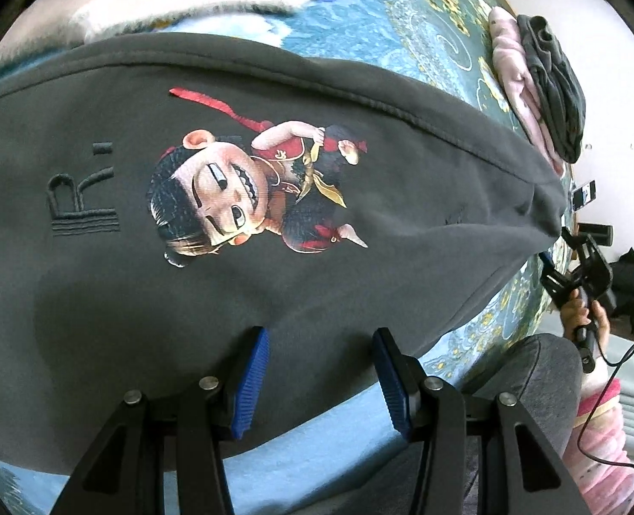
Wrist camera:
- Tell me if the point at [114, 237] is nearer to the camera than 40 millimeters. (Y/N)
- N.
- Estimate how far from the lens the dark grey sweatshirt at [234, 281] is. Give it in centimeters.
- 11.4 centimeters.
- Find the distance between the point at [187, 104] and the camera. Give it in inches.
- 3.8 inches.
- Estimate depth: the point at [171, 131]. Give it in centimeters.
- 9.5 centimeters.
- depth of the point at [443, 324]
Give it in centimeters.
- 17.2 centimeters.
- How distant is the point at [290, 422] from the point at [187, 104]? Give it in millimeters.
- 178 millimeters.
